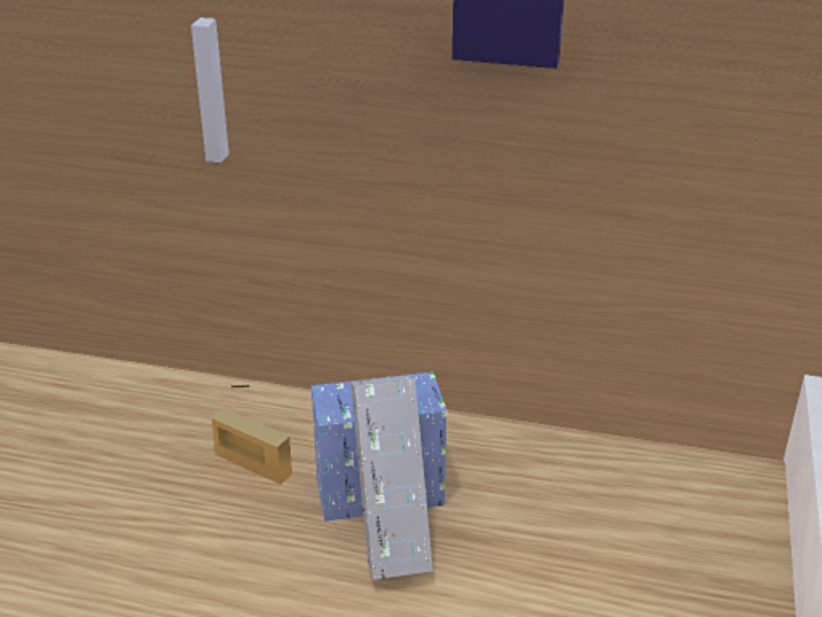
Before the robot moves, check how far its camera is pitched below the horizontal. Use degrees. 33
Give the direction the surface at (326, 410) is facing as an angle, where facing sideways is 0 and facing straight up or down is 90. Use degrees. 89
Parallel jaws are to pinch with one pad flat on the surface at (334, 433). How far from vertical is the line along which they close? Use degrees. 89
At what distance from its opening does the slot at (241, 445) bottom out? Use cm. 1.0
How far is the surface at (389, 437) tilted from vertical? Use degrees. 30
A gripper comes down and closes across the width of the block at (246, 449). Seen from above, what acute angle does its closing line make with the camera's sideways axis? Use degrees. 58
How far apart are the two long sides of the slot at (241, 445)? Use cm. 2.8
